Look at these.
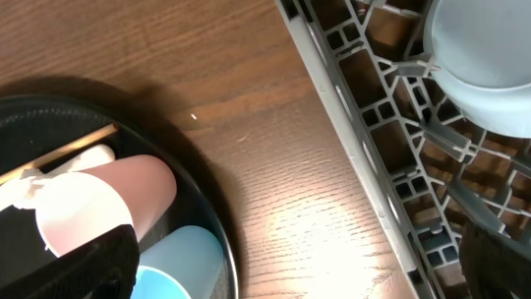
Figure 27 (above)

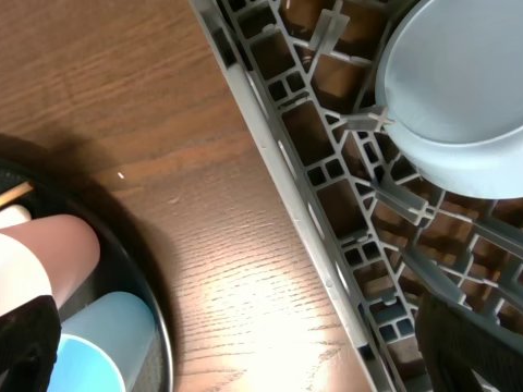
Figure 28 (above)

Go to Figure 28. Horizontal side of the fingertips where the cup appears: left
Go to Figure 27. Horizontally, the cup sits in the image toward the left.
